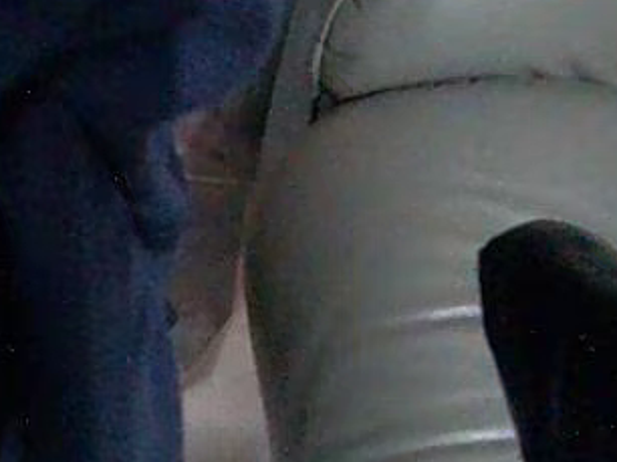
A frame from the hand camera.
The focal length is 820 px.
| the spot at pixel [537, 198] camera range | 50.0 centimeters |
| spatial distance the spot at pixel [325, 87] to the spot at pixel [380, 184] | 7.3 centimeters |
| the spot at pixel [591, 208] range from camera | 51.3 centimeters |
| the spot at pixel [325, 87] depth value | 51.3 centimeters |
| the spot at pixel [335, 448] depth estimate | 46.0 centimeters |
